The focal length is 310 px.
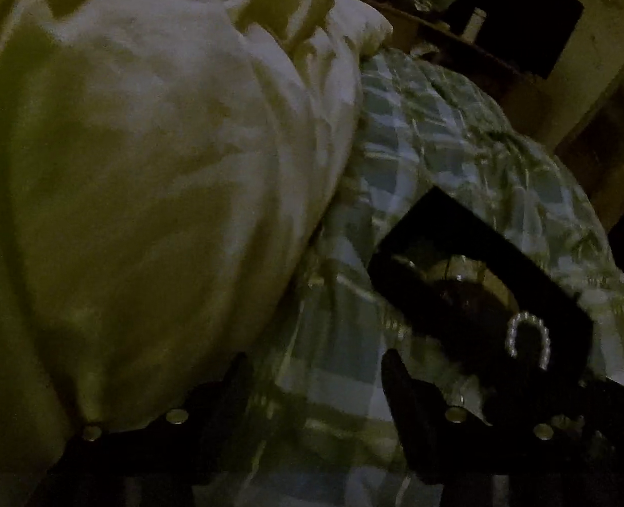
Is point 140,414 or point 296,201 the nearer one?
point 140,414

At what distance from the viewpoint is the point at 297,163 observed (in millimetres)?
160

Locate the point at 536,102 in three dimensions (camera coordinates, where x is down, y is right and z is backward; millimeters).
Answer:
(-908, 1286, -1284)

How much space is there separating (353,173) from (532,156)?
0.911 ft

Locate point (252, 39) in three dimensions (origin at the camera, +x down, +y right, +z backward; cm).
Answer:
(-13.4, -3.7, -15.7)

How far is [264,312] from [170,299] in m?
0.069

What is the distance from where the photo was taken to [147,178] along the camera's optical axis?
0.230ft

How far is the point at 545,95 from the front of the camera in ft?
4.053

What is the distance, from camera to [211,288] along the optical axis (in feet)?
0.324

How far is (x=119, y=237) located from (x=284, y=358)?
13.5cm

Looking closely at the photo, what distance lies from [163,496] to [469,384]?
227 millimetres

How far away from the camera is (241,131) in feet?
0.356

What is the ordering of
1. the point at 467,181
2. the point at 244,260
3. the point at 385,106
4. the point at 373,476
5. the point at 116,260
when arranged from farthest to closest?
the point at 385,106 → the point at 467,181 → the point at 373,476 → the point at 244,260 → the point at 116,260

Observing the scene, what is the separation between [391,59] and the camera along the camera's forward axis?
0.572m

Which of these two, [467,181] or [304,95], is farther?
[467,181]

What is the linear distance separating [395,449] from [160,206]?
0.613 feet

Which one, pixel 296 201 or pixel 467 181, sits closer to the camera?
pixel 296 201

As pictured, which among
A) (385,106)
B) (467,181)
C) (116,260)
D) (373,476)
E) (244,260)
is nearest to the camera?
(116,260)

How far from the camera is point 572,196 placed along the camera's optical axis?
313mm

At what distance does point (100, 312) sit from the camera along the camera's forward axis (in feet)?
0.204

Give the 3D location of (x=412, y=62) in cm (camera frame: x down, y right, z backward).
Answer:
(-44.8, 22.7, -59.3)

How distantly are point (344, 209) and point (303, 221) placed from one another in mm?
89

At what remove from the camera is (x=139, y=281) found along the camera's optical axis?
7.2 cm
